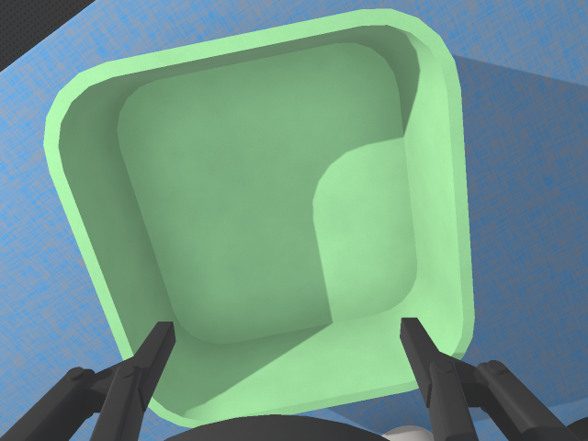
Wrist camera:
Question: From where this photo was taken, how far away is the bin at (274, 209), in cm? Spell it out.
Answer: twenty-eight centimetres

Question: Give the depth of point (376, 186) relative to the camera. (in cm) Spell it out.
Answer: twenty-eight centimetres

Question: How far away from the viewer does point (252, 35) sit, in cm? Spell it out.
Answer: eighteen centimetres

